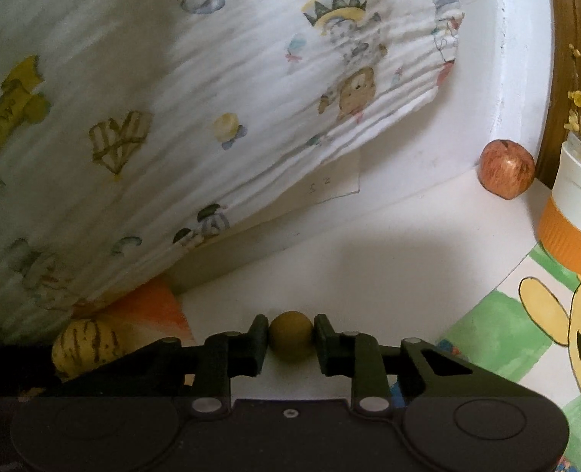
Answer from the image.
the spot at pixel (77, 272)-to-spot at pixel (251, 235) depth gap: 77 mm
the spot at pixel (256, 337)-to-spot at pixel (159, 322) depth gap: 63 mm
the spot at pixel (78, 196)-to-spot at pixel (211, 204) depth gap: 42 mm
